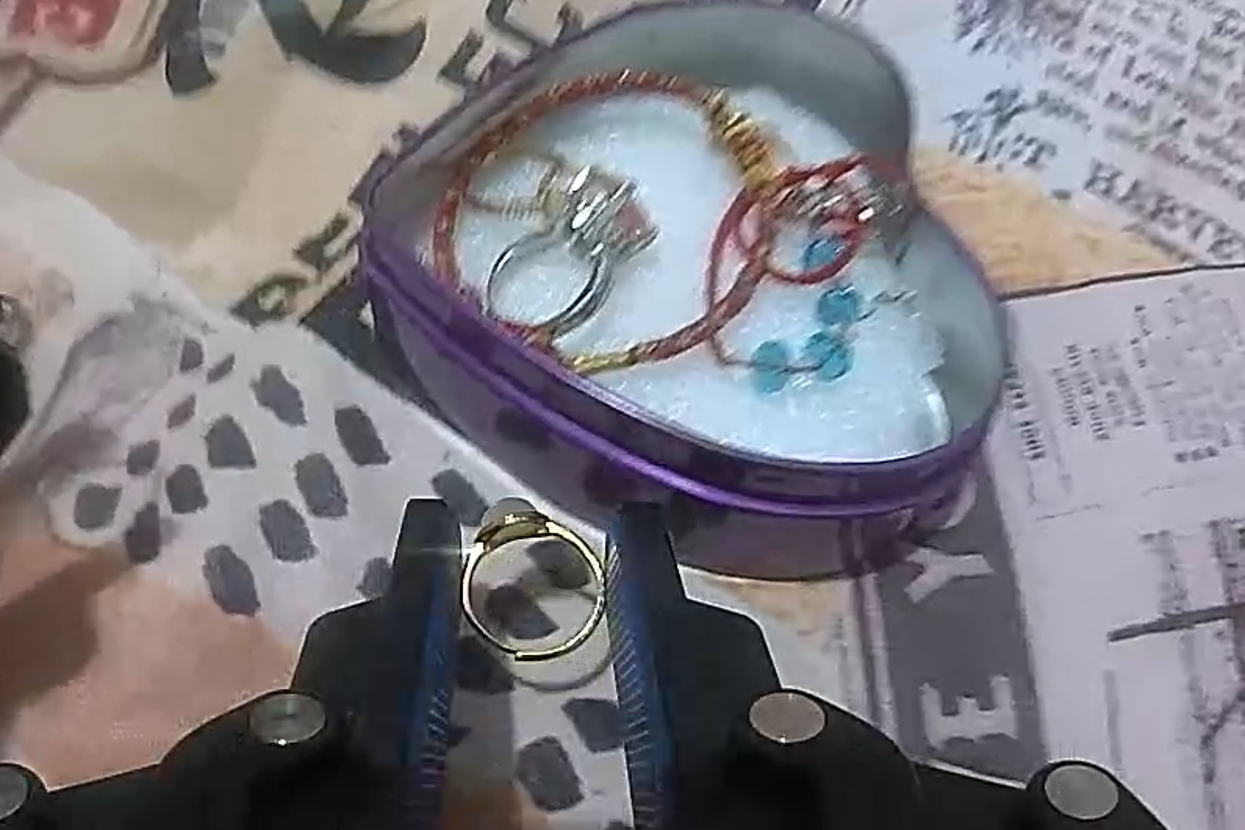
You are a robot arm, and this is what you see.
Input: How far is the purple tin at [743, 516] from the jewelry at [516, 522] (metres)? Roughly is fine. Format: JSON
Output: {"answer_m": 0.04}
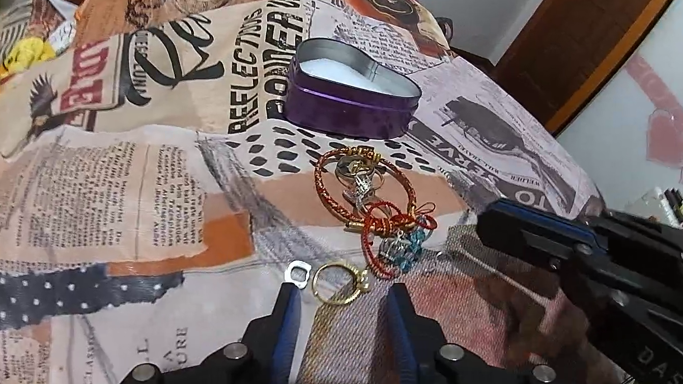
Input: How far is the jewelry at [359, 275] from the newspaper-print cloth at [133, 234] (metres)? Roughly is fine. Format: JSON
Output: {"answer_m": 0.11}
